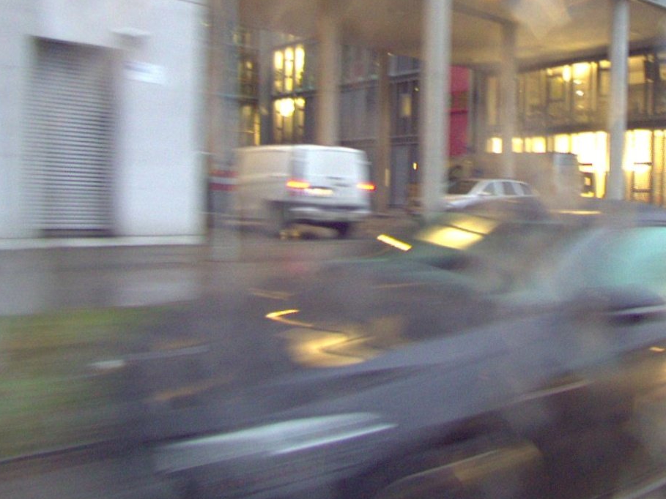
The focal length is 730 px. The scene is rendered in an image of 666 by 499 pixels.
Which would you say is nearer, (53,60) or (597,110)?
(53,60)

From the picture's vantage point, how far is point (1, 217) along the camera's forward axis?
1105 cm

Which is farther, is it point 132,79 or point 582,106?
point 582,106

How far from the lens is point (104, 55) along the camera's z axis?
12.4 m

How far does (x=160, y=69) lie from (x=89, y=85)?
3.81ft

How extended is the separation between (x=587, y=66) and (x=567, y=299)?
2886 cm

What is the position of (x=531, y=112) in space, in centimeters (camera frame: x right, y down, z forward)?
(948, -627, 3364)

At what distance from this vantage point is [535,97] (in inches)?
1310

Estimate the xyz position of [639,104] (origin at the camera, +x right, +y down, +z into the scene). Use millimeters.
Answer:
(13802, -6215, 31437)

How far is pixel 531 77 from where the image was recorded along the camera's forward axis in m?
33.3

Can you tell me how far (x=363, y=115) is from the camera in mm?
43769

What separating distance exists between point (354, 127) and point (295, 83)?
761 centimetres

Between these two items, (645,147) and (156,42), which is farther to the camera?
(645,147)

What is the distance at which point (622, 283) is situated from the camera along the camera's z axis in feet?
12.6

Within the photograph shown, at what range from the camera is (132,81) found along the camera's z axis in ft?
39.4

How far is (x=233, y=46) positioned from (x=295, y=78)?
40425 millimetres

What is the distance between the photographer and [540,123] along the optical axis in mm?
33083

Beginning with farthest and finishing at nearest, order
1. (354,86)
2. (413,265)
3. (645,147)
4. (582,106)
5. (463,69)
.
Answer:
(354,86) > (463,69) > (582,106) > (645,147) > (413,265)

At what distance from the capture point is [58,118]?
473 inches

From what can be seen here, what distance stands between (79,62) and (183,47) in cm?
168

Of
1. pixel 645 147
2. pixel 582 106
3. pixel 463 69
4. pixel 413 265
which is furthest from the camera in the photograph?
pixel 463 69

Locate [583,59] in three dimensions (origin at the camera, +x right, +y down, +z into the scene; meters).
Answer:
(11.09, -8.05, 30.98)

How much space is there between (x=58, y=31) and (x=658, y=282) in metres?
10.1
